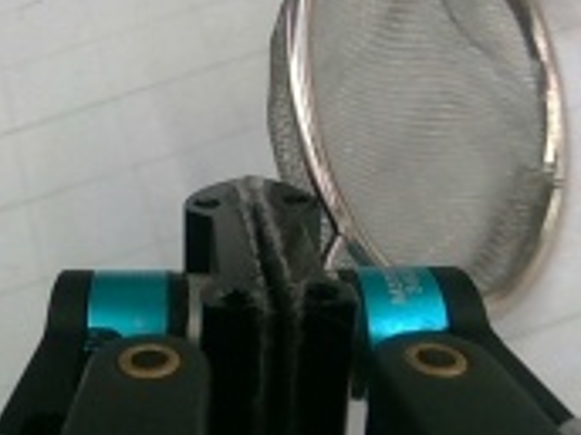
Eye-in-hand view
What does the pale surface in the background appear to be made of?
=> It appears to be made of tiles with thin lines between them.
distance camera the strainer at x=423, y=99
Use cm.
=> 11.2 centimeters
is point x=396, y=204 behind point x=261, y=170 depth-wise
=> Nope
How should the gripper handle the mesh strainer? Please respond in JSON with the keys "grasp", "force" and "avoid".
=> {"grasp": "hold it by the rim or by the handle if one is reachable", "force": "gentle but firm", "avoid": "pressing on or poking the fine mesh"}
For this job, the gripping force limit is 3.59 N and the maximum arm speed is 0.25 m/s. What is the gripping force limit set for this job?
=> 3.59 N
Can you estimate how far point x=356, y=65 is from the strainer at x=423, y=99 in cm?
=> 1.2 centimeters
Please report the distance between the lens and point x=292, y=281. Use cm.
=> 7.8 centimeters
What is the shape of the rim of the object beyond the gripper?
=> Rounded, like an oval
